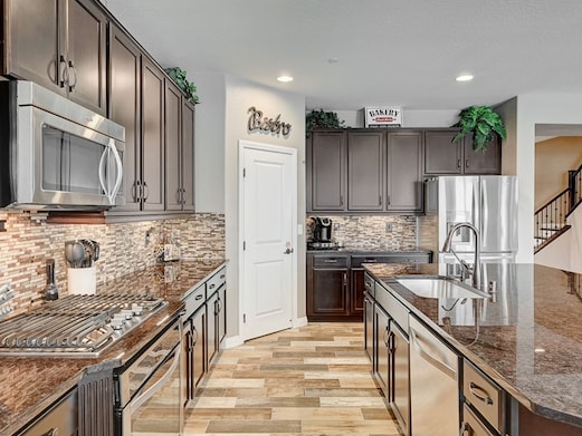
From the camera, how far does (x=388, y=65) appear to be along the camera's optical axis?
4.06 m

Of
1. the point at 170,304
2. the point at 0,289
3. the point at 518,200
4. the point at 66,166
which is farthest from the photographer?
the point at 518,200

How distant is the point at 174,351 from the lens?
7.09 ft

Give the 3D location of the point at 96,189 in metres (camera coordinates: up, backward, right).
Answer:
(0.14, -1.95, -0.92)

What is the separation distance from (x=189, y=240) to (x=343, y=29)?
97.5 inches

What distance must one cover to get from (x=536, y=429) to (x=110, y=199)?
76.0 inches

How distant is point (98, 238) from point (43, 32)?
1531 millimetres

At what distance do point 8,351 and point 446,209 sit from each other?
4602 mm

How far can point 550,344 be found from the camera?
1.44 metres

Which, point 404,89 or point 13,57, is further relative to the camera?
point 404,89

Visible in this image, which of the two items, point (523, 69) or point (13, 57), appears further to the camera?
point (523, 69)

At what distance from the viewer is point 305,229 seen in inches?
213

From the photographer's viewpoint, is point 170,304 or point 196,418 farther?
point 196,418

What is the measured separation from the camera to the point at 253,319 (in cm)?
456

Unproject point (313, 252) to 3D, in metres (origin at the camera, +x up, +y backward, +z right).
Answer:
(-0.44, -5.34, 0.29)

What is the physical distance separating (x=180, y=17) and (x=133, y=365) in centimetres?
253

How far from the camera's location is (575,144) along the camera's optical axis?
29.6ft

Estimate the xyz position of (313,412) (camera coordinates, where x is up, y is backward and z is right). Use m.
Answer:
(-1.38, -2.96, 0.16)

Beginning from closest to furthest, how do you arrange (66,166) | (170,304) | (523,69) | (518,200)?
1. (66,166)
2. (170,304)
3. (523,69)
4. (518,200)

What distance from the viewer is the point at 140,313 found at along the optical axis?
196cm

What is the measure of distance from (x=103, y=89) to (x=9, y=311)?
4.09ft

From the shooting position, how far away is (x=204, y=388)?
131 inches

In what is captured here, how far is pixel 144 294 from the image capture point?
247 centimetres
